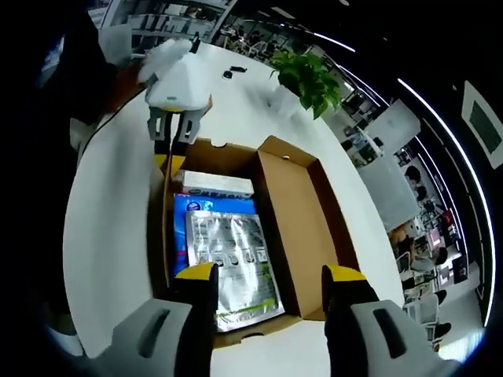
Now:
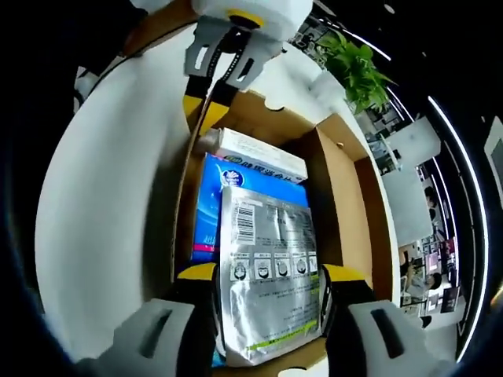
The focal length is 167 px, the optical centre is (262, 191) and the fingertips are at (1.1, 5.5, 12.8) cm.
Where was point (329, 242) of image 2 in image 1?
[276, 238]
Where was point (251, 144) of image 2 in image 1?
[205, 178]
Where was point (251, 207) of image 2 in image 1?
[205, 222]
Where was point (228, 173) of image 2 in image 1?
[189, 205]
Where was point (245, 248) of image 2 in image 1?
[204, 248]
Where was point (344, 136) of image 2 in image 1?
[287, 150]
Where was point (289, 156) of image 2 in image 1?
[236, 180]
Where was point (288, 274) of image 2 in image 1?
[239, 263]
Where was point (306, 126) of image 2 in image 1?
[249, 152]
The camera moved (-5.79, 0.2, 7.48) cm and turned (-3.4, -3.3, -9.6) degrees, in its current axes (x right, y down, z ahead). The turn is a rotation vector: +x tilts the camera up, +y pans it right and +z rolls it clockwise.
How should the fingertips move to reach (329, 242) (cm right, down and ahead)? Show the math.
Same point in image 1: (276, 238)
Lens distortion: too large to triangulate
Depth ≈ 16.9 cm
Right of the camera ≈ 7.4 cm
Down from the camera ≈ 5.6 cm
From the fingertips = (right, down, depth) - fingertips = (7.4, 5.6, 16.9) - (1.1, 5.5, 12.8) = (6.3, 0.1, 4.1) cm
Between the fingers? no
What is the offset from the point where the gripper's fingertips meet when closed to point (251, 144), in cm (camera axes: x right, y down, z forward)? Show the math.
Same point in image 1: (205, 178)
Lens distortion: too large to triangulate
Depth ≈ 18.1 cm
Right of the camera ≈ -1.2 cm
Down from the camera ≈ -5.4 cm
From the fingertips = (right, down, depth) - fingertips = (-1.2, -5.4, 18.1) - (1.1, 5.5, 12.8) = (-2.3, -10.9, 5.3) cm
Between the fingers? no
